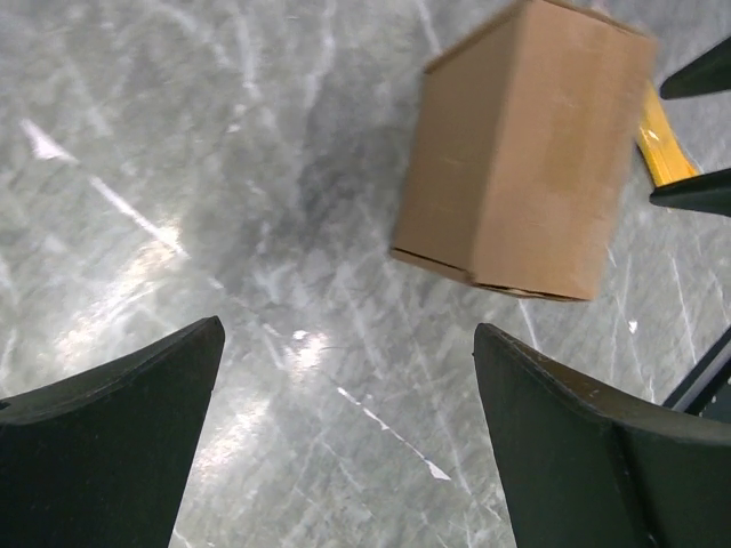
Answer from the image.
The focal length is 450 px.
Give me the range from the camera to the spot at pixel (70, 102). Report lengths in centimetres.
Its depth is about 21.7 cm.
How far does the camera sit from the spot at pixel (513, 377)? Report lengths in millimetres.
I'd say 109 mm.
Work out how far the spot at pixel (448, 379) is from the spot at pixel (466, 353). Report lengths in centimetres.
Somewhere around 2.1 cm.
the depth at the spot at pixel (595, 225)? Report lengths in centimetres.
The spot at pixel (595, 225) sits about 18.2 cm away.
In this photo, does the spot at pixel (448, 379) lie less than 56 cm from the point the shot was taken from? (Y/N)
Y.
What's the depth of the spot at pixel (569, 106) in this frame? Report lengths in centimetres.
Looks like 17.1 cm.
